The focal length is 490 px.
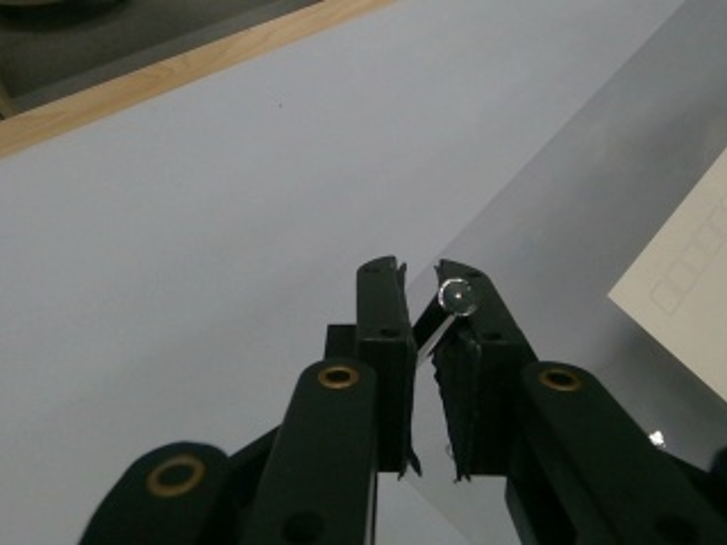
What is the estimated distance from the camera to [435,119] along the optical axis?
12.07 inches

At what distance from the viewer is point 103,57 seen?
1.356 m

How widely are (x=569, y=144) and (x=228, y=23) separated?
4.613 ft

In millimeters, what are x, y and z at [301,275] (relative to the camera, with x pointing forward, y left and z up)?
(247, 31, -2)

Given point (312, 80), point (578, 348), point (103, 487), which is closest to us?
point (103, 487)

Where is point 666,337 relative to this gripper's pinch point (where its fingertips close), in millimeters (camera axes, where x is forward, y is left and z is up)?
(21, -73, -10)

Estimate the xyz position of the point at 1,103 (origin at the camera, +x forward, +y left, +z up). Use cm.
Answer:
(115.0, 84.8, 39.6)

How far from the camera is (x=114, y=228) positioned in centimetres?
26.6

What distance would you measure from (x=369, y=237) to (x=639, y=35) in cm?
26.5

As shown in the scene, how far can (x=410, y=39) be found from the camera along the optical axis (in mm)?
354

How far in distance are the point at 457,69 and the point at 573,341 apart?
205 mm

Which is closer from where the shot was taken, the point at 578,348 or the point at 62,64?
the point at 578,348

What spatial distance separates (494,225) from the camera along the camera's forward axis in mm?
260

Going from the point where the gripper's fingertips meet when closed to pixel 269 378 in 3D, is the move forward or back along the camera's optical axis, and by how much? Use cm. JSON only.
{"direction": "forward", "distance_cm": 10.5}

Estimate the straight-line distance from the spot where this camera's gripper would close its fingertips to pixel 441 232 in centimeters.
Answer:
15.1

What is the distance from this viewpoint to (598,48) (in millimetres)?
343

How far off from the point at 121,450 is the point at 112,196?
0.479 feet

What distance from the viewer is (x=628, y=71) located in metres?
0.328

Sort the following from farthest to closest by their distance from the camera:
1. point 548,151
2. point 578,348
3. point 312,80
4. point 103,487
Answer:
point 312,80 > point 548,151 > point 578,348 > point 103,487

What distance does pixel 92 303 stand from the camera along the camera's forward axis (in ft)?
0.793

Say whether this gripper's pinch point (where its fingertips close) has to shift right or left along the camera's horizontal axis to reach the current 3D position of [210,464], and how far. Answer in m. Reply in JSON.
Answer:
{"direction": "left", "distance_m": 0.029}

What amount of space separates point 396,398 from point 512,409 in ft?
0.061

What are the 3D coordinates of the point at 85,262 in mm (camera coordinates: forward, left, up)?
(255, 144, 5)

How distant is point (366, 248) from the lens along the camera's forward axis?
0.833 ft

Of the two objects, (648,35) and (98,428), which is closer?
(98,428)

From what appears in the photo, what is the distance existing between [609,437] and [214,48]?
1.331ft

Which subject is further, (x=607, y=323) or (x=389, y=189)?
(x=389, y=189)
